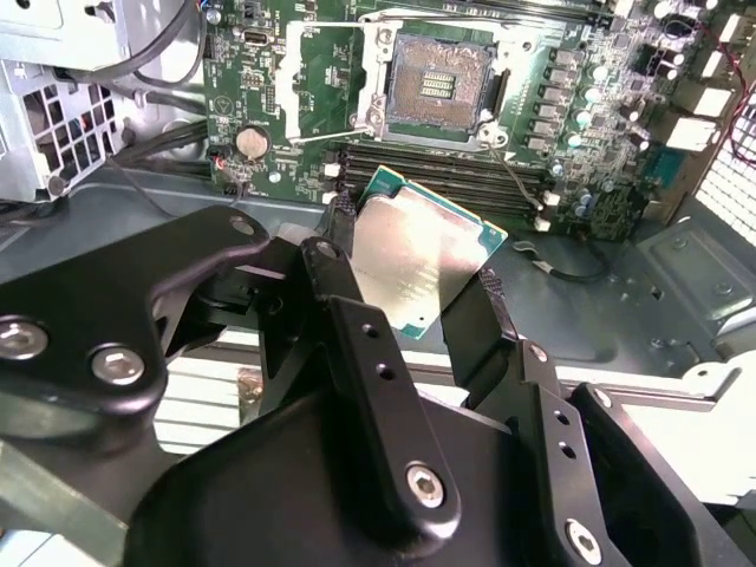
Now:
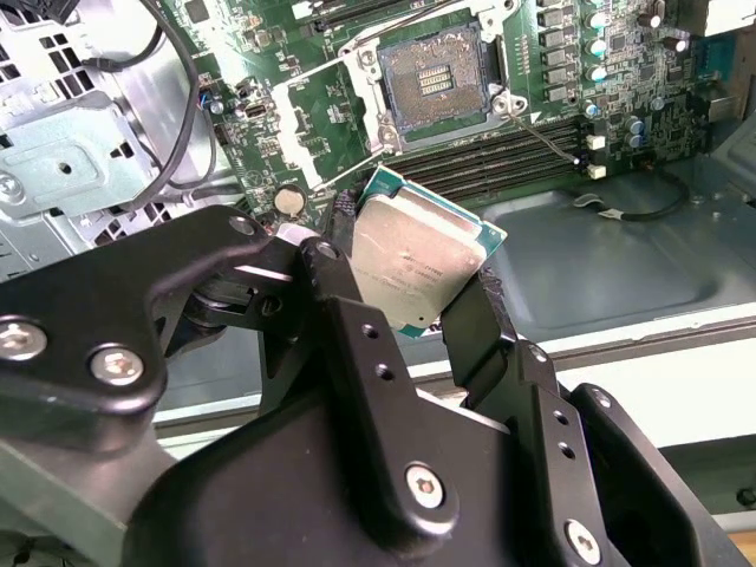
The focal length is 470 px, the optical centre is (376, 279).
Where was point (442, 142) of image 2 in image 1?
[421, 145]
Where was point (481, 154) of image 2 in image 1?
[451, 170]
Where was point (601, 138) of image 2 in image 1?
[557, 197]
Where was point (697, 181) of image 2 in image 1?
[617, 263]
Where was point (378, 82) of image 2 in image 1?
[386, 63]
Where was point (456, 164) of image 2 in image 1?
[425, 171]
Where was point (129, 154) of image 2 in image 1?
[109, 19]
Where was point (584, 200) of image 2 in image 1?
[522, 245]
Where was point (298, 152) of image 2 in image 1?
[288, 97]
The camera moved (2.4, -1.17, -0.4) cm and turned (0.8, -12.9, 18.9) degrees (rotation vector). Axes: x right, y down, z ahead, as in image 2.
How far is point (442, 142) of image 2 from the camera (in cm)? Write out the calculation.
Same point in image 1: (421, 145)
Lens distortion: small
With the camera's turn undone = (421, 145) rotated by (-0.8, 12.9, -18.9) degrees = (482, 122)
Parallax in x = 482 − 442 = 40 px
Pixels from centre = 482 − 376 = 106 px
Depth = (focal length × move right − pixels from centre × move ahead) / parallax = (470 × 2.4 − 106 × (-0.4)) / 40 = (1128 − (-42.4)) / 40 = 1170.4 / 40 = 29.3 cm
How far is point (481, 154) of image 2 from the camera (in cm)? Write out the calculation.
Same point in image 1: (451, 170)
Lens distortion: small
With the camera's turn undone = (451, 170) rotated by (-0.8, 12.9, -18.9) degrees = (521, 134)
Parallax in x = 521 − 481 = 40 px
Pixels from centre = 521 − 376 = 145 px
Depth = (focal length × move right − pixels from centre × move ahead) / parallax = (470 × 2.4 − 145 × (-0.4)) / 40 = (1128 − (-58)) / 40 = 1186 / 40 = 29.6 cm
